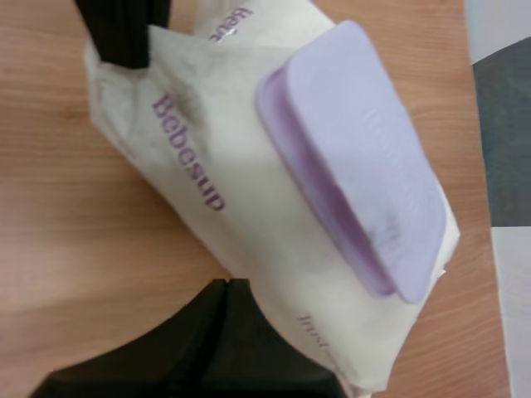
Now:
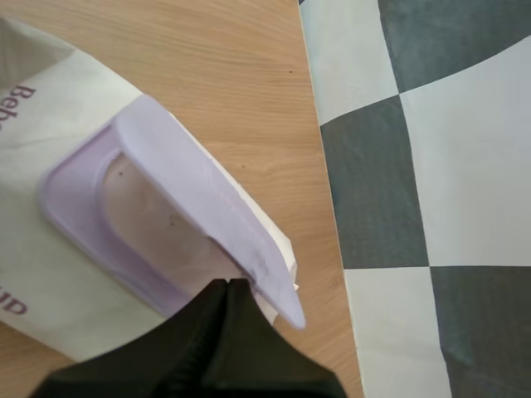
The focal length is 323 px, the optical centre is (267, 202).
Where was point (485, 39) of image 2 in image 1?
out of view
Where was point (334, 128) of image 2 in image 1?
[494, 64]
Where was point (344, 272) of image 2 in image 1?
[492, 230]
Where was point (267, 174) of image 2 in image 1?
[412, 114]
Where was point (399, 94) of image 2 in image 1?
out of view
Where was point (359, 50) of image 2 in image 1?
out of view
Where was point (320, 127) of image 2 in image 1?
[473, 65]
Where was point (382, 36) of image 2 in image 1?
out of view
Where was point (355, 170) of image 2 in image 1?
[518, 112]
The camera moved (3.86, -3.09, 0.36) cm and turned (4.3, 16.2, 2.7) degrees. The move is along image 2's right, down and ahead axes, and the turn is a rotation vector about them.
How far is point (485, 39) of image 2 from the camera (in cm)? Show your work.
Same point in image 1: out of view, so can't triangulate
Depth ≈ 23.6 cm
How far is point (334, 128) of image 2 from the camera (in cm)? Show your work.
Same point in image 1: (494, 64)
Lens distortion: small
With the camera's turn undone = (494, 64) rotated by (-4.3, -16.2, -2.7) degrees = (369, 101)
Parallax in x = 369 - 334 = 35 px
Pixels from centre = 369 - 267 = 102 px
Depth = (focal length * move right - pixels from centre * move ahead) / parallax = (323 * 3.86 - 102 * 0.36) / 35 = (1246.78 - 36.72) / 35 = 1210.06 / 35 = 34.6 cm
